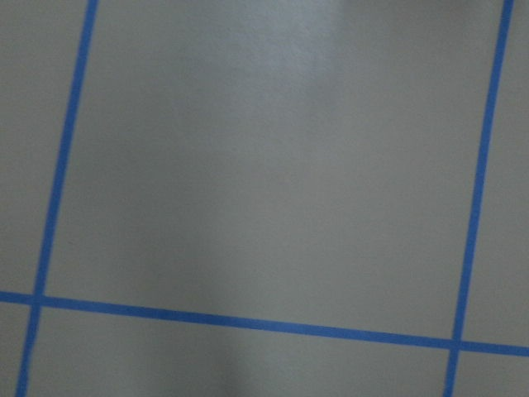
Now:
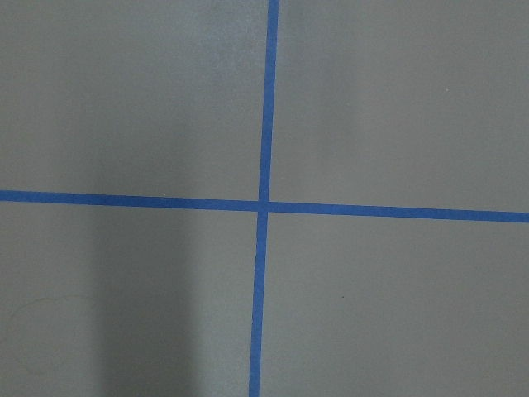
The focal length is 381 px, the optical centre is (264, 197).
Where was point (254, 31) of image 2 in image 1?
[462, 174]
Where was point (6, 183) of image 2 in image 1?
[218, 308]
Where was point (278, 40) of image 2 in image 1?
[484, 184]
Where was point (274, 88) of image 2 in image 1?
[477, 231]
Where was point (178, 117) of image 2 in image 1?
[385, 254]
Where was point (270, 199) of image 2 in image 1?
[463, 338]
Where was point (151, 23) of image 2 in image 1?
[366, 161]
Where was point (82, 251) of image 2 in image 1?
[285, 379]
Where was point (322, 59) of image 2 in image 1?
[524, 206]
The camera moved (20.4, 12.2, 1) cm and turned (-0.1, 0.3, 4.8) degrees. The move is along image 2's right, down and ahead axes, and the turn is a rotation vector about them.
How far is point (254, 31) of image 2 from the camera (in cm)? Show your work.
In image 1: (462, 174)
Lens distortion: small
With the camera's turn undone = (462, 174) rotated by (0.1, -0.3, -4.8) degrees = (457, 157)
Parallax in x = 457 - 254 = 203 px
Pixels from centre = 457 - 264 = 193 px
Depth = (focal length * move right - pixels from centre * move ahead) / parallax = (381 * 20.4 - 193 * 1) / 203 = (7772.4 - 193) / 203 = 7579.4 / 203 = 37.3 cm
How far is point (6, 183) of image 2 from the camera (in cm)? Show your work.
In image 1: (218, 308)
Lens distortion: small
With the camera's turn undone = (218, 308) rotated by (0.1, -0.3, -4.8) degrees = (225, 311)
Parallax in x = 225 - 6 = 219 px
Pixels from centre = 225 - 264 = -39 px
Depth = (focal length * move right - pixels from centre * move ahead) / parallax = (381 * 20.4 - (-39) * 1) / 219 = (7772.4 - (-39)) / 219 = 7811.4 / 219 = 35.7 cm
